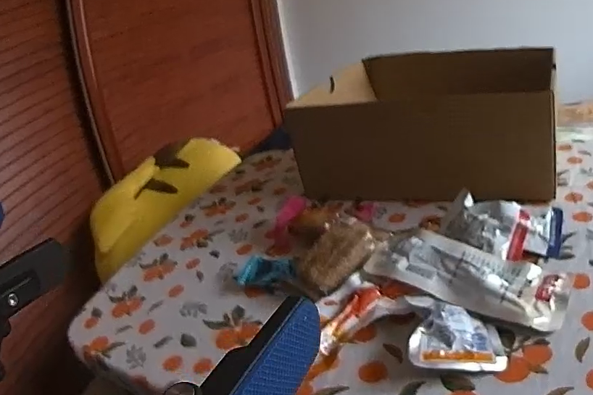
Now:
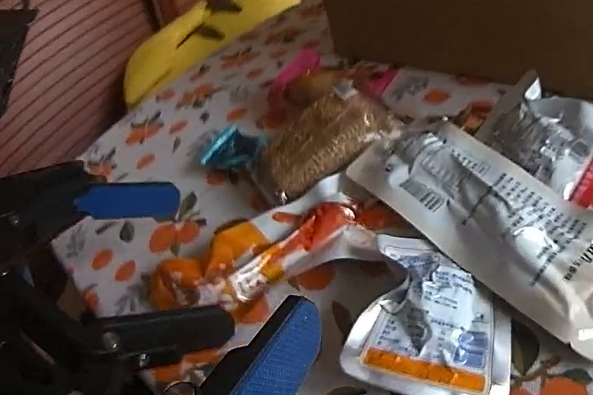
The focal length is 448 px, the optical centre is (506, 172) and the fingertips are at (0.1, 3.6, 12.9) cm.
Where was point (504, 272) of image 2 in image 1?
[483, 301]
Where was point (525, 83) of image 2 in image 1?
[462, 197]
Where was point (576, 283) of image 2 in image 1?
[524, 298]
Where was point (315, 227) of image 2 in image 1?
[359, 303]
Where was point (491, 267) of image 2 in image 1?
[474, 300]
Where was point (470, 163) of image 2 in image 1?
[443, 248]
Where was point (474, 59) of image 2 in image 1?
[412, 190]
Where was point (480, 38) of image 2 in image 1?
[419, 173]
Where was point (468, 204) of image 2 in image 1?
[450, 271]
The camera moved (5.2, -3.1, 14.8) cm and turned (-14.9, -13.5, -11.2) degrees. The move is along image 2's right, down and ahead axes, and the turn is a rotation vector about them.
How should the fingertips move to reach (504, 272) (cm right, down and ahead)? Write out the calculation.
Same point in image 1: (483, 301)
Lens distortion: small
Without the rotation = (483, 301) rotated by (14.9, 13.5, 11.2) degrees = (575, 186)
Disparity in y = 186 − 272 = -86 px
Pixels from centre = 186 − 172 = 14 px
Depth = (focal length × move down − pixels from centre × move ahead) ÷ disparity = (448 × (-3.1) − 14 × 14.8) ÷ (-86) = (-1388.8 − 207.2) ÷ (-86) = -1596 ÷ (-86) = 18.6 cm
Right of the camera = (x − centre x) × depth ÷ focal length = (504 − 506) × 18.6 ÷ 448 = -0.1 cm
Down from the camera = (y − centre y) × depth ÷ focal length = (272 − 172) × 18.6 ÷ 448 = 4.2 cm
Offset = (right, down, depth) − fingertips = (-0.1, 4.2, 18.6) − (0.1, 3.6, 12.9) = (-0.2, 0.6, 5.7) cm
If I closed now, would that point be between the fingertips? no
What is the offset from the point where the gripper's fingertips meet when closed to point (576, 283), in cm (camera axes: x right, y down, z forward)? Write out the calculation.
Same point in image 1: (524, 298)
Lens distortion: small
Without the rotation = (524, 298) rotated by (14.9, 13.5, 11.2) degrees = (616, 192)
Disparity in y = 192 − 283 = -91 px
Pixels from centre = 192 − 172 = 20 px
Depth = (focal length × move down − pixels from centre × move ahead) ÷ disparity = (448 × (-3.1) − 20 × 14.8) ÷ (-91) = (-1388.8 − 296) ÷ (-91) = -1684.8 ÷ (-91) = 18.5 cm
Right of the camera = (x − centre x) × depth ÷ focal length = (576 − 506) × 18.5 ÷ 448 = 2.9 cm
Down from the camera = (y − centre y) × depth ÷ focal length = (283 − 172) × 18.5 ÷ 448 = 4.6 cm
Offset = (right, down, depth) − fingertips = (2.9, 4.6, 18.5) − (0.1, 3.6, 12.9) = (2.8, 1.0, 5.6) cm
If I closed now, would that point be between the fingertips? no
